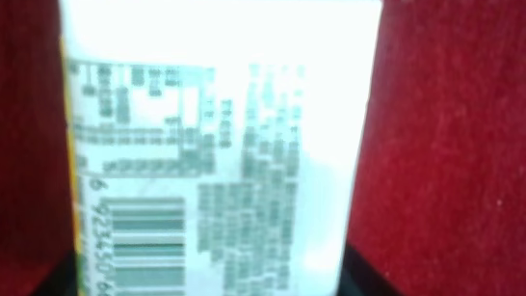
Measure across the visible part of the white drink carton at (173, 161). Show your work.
Real span ≈ 4.2 cm
Edge pixels: (69, 161), (357, 161)
Span in pixels = 357 - 69 = 288 px
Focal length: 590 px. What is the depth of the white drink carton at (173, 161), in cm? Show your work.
Distance = focal length * real span / span in pixels = 590 * 4.2 / 288 = 8.6 cm
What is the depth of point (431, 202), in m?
0.138
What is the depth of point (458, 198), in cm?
13.9
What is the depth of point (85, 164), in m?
0.083
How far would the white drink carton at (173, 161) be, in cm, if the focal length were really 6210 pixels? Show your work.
Distance = focal length * real span / span in pixels = 6210 * 4.2 / 288 = 90.6 cm
